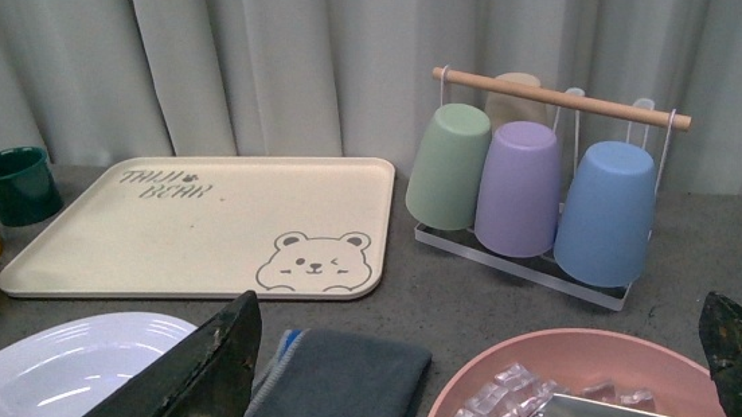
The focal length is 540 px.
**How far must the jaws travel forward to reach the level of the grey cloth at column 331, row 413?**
17.5 cm.

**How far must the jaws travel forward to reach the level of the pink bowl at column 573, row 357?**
16.8 cm.

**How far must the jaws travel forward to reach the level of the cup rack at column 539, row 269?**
33.8 cm.

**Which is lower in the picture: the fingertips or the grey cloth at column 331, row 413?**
The grey cloth at column 331, row 413.

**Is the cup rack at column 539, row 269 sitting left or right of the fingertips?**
Right.

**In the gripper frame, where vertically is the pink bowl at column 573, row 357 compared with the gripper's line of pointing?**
Down 20.0 cm.

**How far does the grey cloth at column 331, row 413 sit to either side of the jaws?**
Left 7.6 cm.

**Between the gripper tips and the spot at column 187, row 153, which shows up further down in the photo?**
The gripper tips.

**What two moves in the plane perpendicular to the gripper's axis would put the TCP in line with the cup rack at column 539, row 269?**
Right 10.3 cm, down 26.5 cm.

